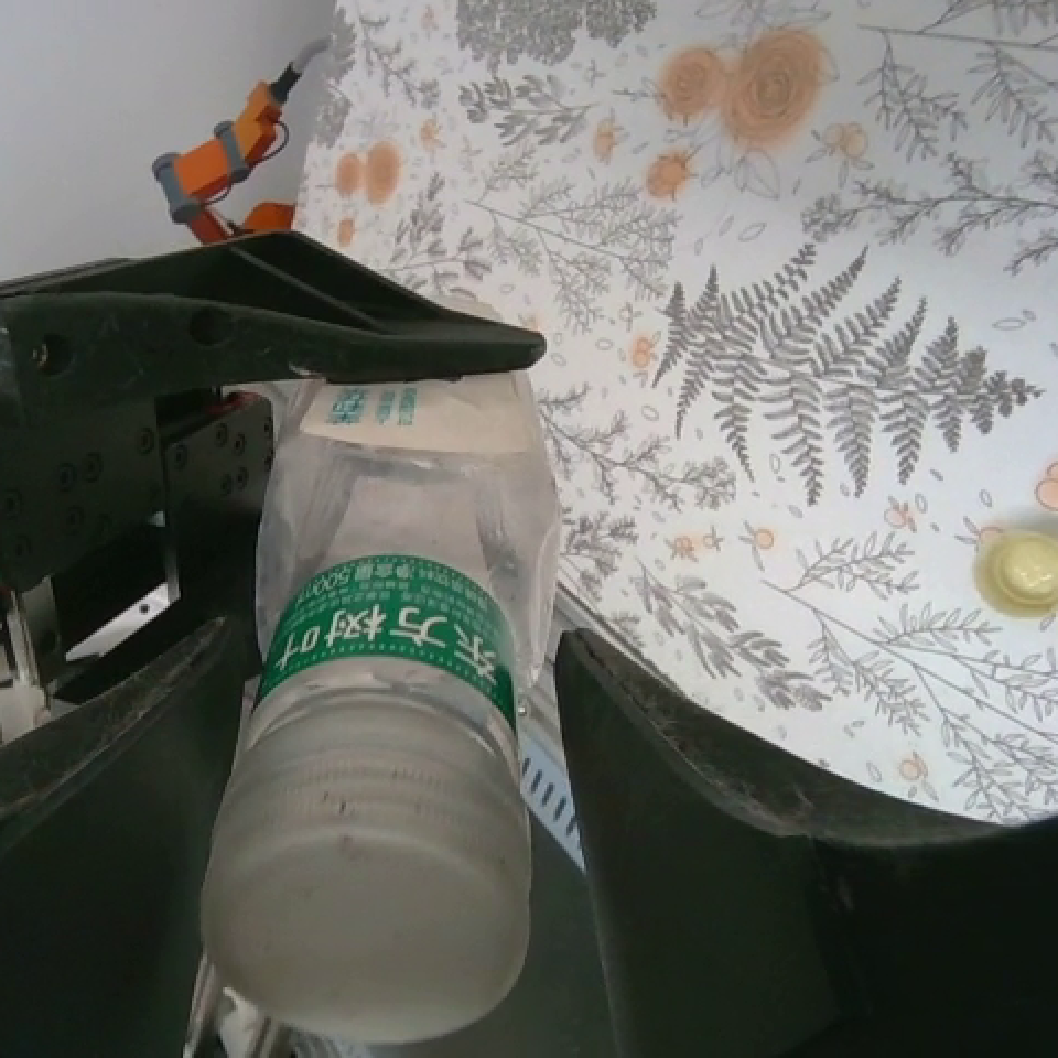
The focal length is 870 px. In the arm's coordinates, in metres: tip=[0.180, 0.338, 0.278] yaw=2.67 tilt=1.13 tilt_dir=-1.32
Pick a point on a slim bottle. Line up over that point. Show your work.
Slim bottle: at (371, 884)
Going straight down, the gripper lands at: (397, 637)
Gap right in the picture ≈ 0.045 m (measured in the arm's xy plane; from this camera angle, the point appears left of the landing spot)
Gap up in the picture ≈ -0.013 m
Picture right, in the arm's axes = (cos(yaw), sin(yaw)) = (cos(2.67), sin(2.67)) = (-0.891, 0.454)
Picture up, in the arm's axes = (-sin(yaw), cos(yaw)) = (-0.454, -0.891)
Move = gap right × picture right + gap up × picture up = 0.045 × (-0.891, 0.454) + (-0.013) × (-0.454, -0.891) = (-0.034, 0.032) m
Target = tip + move = (0.180, 0.338) + (-0.034, 0.032) = (0.146, 0.370) m
Length of the move = √((-0.034)² + 0.032²) = 0.047 m
Lined up already (within 0.02 m)? 0.047 ≥ 0.02, so no
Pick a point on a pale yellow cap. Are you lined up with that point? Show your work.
Pale yellow cap: at (1030, 567)
Going straight down, the gripper lands at: (397, 637)
Gap right in the picture ≈ 0.006 m
Gap up in the picture ≈ -0.012 m (measured in the arm's xy plane; from this camera angle, the point appears above the landing spot)
Picture right, in the arm's axes = (cos(yaw), sin(yaw)) = (cos(2.67), sin(2.67)) = (-0.891, 0.454)
Picture up, in the arm's axes = (-sin(yaw), cos(yaw)) = (-0.454, -0.891)
Move = gap right × picture right + gap up × picture up = 0.006 × (-0.891, 0.454) + (-0.012) × (-0.454, -0.891) = (0.000, 0.013) m
Target = tip + move = (0.180, 0.338) + (0.000, 0.013) = (0.180, 0.351) m
Length of the move = √(0.000² + 0.013²) = 0.013 m
Lined up (within 0.02 m)? 0.013 < 0.02, so yes
